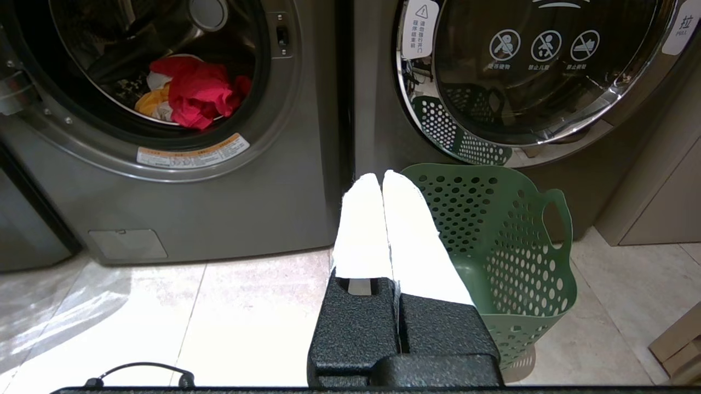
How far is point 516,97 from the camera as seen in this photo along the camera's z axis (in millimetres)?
685

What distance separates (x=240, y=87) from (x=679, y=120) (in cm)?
96.6

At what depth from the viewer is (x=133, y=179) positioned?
75.7cm

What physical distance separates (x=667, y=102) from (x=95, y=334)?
1.36 m

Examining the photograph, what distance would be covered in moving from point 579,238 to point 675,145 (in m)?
0.32

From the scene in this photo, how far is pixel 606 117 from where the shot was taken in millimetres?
709

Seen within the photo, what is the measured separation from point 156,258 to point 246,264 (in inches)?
8.91

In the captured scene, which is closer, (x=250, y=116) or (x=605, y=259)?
(x=250, y=116)

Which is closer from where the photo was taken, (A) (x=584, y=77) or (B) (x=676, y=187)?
(A) (x=584, y=77)

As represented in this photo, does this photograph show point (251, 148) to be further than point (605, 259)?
No

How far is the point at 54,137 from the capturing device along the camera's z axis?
685 millimetres

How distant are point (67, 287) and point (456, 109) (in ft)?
3.41

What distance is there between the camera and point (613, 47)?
635 millimetres

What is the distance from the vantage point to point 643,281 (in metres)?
0.91

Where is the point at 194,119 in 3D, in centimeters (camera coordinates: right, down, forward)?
(-35.1, -17.4, 79.4)

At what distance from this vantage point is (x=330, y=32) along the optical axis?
0.64 metres

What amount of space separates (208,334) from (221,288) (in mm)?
126

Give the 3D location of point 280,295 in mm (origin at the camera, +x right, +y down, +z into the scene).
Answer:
(-178, 246, 885)

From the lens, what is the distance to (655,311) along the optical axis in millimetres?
841

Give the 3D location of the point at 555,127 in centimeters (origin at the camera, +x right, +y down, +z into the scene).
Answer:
(41.7, -14.1, 72.4)

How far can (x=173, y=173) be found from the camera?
75.0cm
